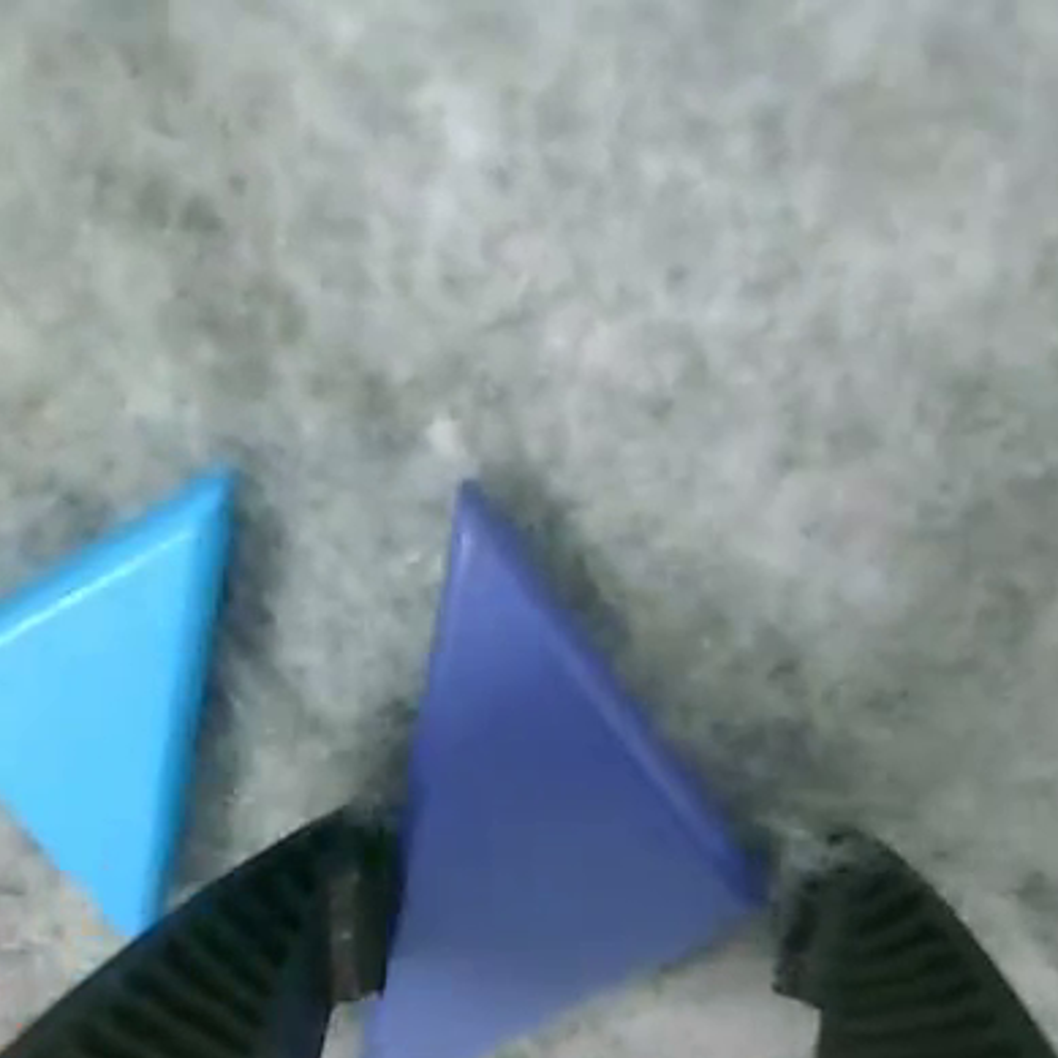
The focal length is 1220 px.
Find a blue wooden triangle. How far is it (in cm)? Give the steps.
Location: (569, 863)
Opposite edges: (410, 796), (737, 851)
Size in the image = sqrt((737 - 410)^2 + (851 - 796)^2) = 332 px
Physical size: about 3.1 cm
Distance from the camera = focal length * physical size / size in the image = 1220 * 3.1 / 332 = 11.4 cm
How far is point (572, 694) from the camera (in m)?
0.104
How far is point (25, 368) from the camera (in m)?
0.098
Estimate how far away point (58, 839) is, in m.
0.111
